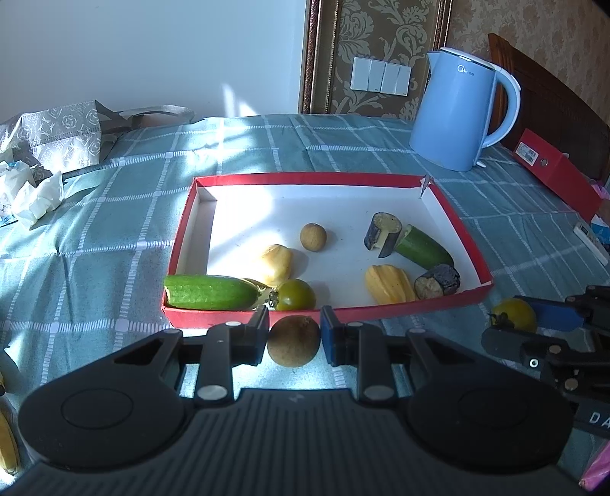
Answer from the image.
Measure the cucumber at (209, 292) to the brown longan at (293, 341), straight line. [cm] 11.0 cm.
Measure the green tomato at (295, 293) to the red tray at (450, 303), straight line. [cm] 15.1 cm.
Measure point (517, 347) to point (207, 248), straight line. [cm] 28.3 cm.
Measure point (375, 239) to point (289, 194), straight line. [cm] 12.7 cm.
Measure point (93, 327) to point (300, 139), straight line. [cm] 44.4 cm.
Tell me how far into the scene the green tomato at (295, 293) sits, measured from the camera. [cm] 22.1 cm.
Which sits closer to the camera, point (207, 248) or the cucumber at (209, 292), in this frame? The cucumber at (209, 292).
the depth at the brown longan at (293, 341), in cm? 12.7 cm.
